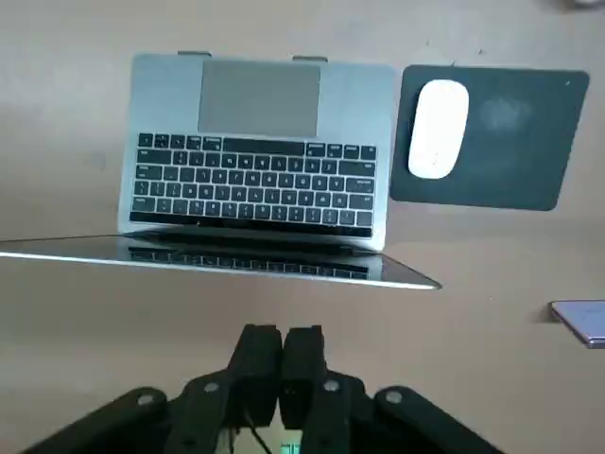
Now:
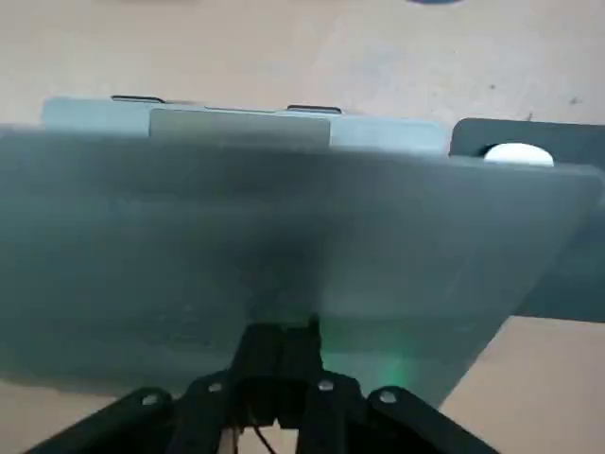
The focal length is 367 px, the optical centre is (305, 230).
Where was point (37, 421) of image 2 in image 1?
[115, 296]
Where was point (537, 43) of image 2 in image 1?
[455, 13]
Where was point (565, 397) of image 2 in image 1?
[487, 265]
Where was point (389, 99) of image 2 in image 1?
[360, 53]
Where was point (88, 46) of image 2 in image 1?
[159, 20]
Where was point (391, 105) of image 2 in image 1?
[361, 56]
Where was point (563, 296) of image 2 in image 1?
[482, 189]
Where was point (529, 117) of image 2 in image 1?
[453, 63]
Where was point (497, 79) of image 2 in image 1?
[430, 38]
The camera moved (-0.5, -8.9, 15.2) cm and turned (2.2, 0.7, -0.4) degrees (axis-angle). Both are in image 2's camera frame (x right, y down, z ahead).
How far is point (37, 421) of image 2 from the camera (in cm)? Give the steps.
Same point in image 1: (115, 296)
Lens distortion: small
Corrected for the turn = (115, 296) rotated by (-2.2, -0.7, 0.4) degrees = (107, 310)
Disparity in y = 310 - 421 = -111 px
Pixels from centre = 310 - 230 = 80 px
Depth = (focal length * move down - pixels from centre * move ahead) / disparity = (367 * (-8.9) - 80 * 15.2) / (-111) = (-3266.3 - 1216) / (-111) = -4482.3 / (-111) = 40.4 cm
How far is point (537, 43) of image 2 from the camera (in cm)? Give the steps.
Same point in image 1: (455, 13)
Lens distortion: small
Corrected for the turn = (455, 13) rotated by (-2.2, -0.7, 0.4) degrees = (448, 34)
Disparity in x = 448 - 537 = -89 px
Pixels from centre = 448 - 305 = 143 px
Depth = (focal length * move right - pixels from centre * move ahead) / disparity = (367 * (-0.5) - 143 * 15.2) / (-89) = (-183.5 - 2173.6) / (-89) = -2357.1 / (-89) = 26.5 cm
